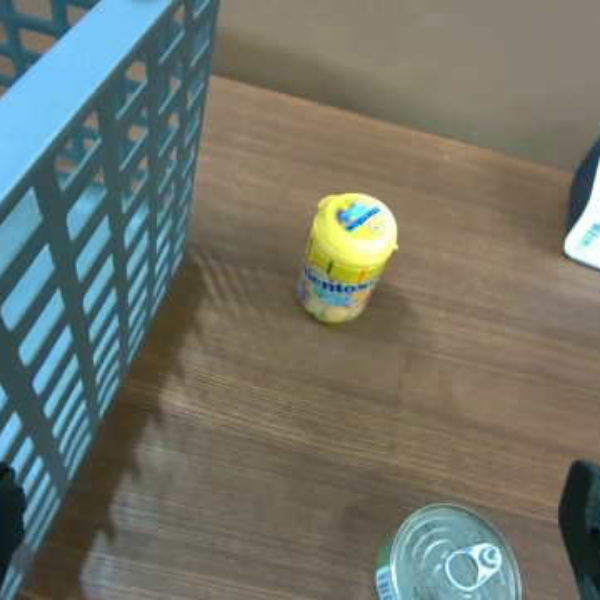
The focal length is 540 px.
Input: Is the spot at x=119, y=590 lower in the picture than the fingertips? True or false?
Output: true
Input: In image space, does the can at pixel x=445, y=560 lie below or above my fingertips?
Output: below
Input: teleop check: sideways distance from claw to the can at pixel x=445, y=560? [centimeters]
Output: 8.7 cm right
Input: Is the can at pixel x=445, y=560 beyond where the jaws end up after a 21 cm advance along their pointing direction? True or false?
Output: false
